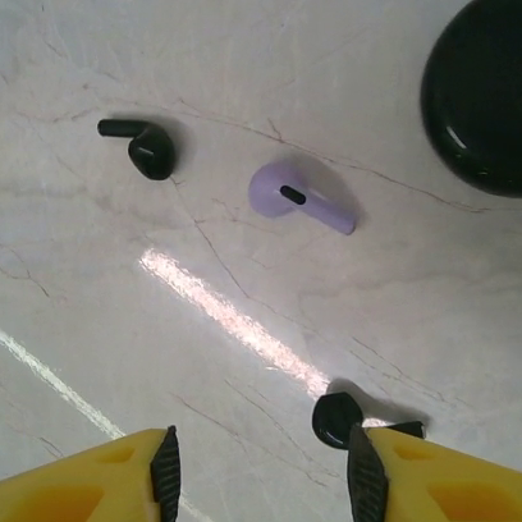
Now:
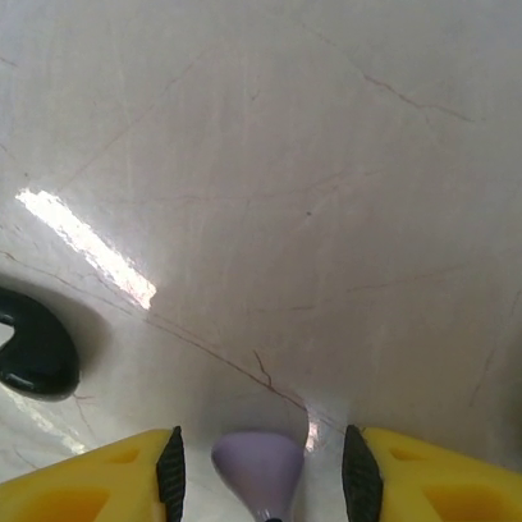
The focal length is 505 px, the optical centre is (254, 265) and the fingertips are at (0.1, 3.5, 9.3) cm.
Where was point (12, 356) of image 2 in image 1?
[137, 143]
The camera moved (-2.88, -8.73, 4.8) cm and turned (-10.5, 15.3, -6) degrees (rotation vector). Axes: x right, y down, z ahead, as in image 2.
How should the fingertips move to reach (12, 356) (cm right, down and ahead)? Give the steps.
Match in image 1: (137, 143)
Lens distortion: small
With the camera's turn undone = (137, 143) rotated by (10.5, -15.3, 6) degrees = (-11, -3)
Shift in y = -3 − 356 = -359 px
Pixels from centre = -3 − 265 = -268 px
Depth = (focal length × move down − pixels from centre × move ahead) / shift = (505 × (-8.73) − (-268) × 4.8) / (-359) = (-4408.65 − (-1286.4)) / (-359) = -3122.25 / (-359) = 8.7 cm
Right of the camera = (x − centre x) × depth / focal length = (12 − 254) × 8.7 / 505 = -4.2 cm
Down from the camera = (y − centre y) × depth / focal length = (356 − 265) × 8.7 / 505 = 1.6 cm
From the fingertips = (right, down, depth) − fingertips = (-4.2, 1.6, 8.7) − (0.1, 3.5, 9.3) = (-4.3, -1.9, -0.6) cm
Between the fingers? no
